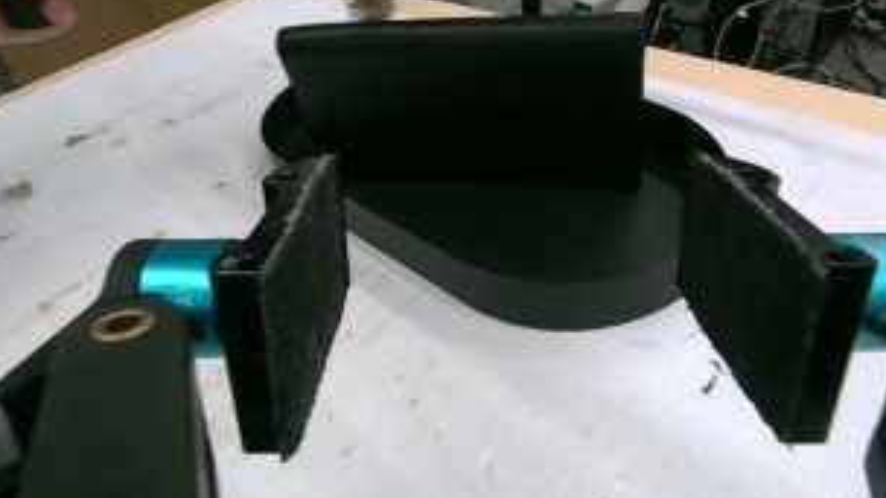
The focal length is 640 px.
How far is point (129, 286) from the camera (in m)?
0.08
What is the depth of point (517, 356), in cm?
26.7
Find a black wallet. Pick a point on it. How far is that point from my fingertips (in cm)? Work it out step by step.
Where the fingertips would meet: at (513, 271), depth ≈ 11.2 cm
Black wallet: at (479, 97), depth ≈ 32.2 cm
Forward = object depth - fingertip depth = 32.2 - 11.2 = 21.0 cm
Right of the fingertips ≈ -0.1 cm
Down from the fingertips ≈ -7.6 cm
Straight-line distance = √(forward² + right² + down²) = √(21.0² + (-0.1)² + (-7.6)²) = 22.3 cm
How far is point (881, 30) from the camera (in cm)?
165.0
